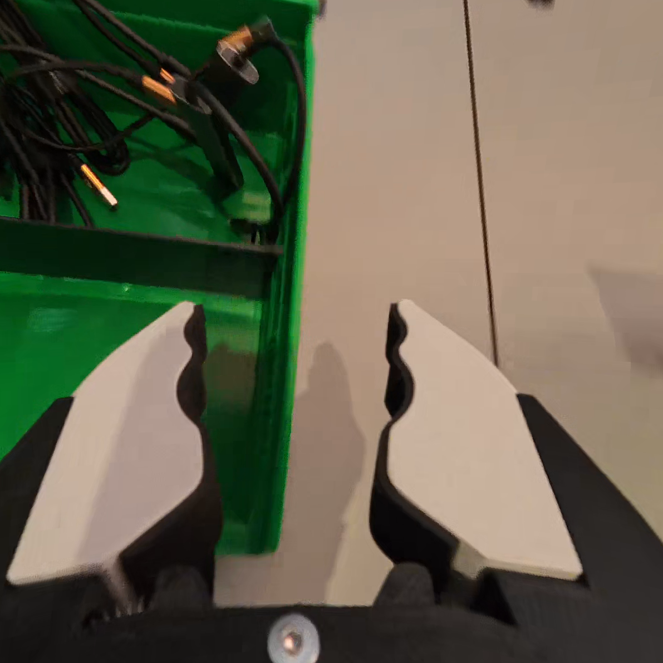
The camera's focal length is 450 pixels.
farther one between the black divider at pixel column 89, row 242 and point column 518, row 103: point column 518, row 103
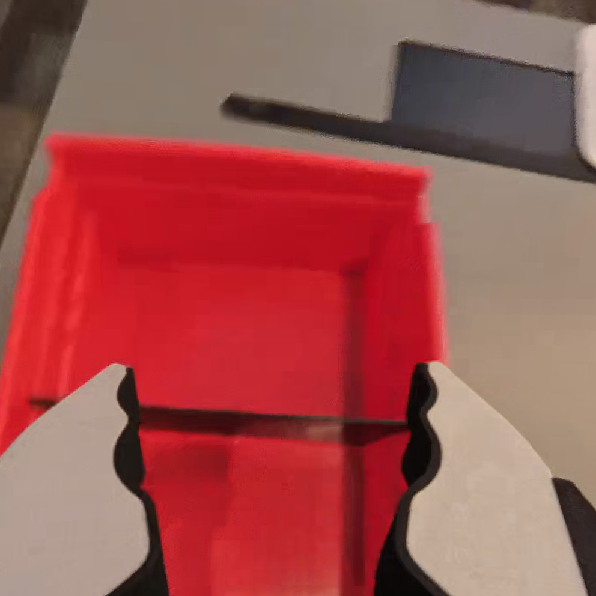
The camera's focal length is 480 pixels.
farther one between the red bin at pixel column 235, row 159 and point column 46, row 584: the red bin at pixel column 235, row 159
